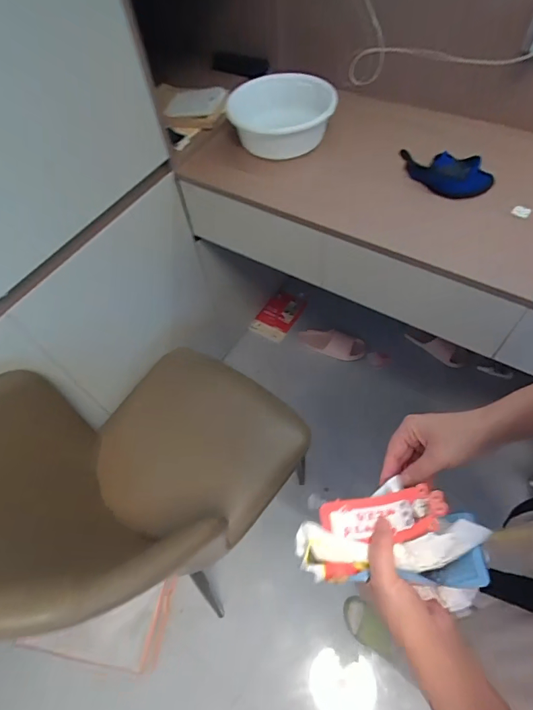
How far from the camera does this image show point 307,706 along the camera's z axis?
1.156m

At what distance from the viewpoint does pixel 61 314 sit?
131.2cm

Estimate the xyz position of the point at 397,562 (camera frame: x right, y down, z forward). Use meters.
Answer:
(0.123, 0.195, 0.378)

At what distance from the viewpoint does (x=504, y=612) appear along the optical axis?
448 millimetres

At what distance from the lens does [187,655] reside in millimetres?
1146

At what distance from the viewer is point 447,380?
151.0 centimetres

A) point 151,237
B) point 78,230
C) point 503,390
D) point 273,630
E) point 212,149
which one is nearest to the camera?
point 78,230

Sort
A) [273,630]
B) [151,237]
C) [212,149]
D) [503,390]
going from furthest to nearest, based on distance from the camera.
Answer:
[503,390]
[273,630]
[151,237]
[212,149]

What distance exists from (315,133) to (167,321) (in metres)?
0.790

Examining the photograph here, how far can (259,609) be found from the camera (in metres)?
1.282

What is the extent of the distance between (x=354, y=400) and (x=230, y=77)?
3.848 ft

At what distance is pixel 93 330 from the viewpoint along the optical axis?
138.3 cm

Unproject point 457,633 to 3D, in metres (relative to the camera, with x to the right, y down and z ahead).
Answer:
(0.164, 0.240, 0.347)

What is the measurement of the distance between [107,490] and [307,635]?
0.850 metres

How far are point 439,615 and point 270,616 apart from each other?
3.614 ft

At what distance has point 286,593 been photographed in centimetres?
131.5

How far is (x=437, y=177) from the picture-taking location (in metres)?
0.837

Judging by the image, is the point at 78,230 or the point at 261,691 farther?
the point at 261,691

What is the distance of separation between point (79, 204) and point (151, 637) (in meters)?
1.113

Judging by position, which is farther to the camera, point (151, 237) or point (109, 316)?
point (109, 316)

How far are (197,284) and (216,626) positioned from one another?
1.053 m

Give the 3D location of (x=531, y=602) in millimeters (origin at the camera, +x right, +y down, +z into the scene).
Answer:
(262, 245, 398)
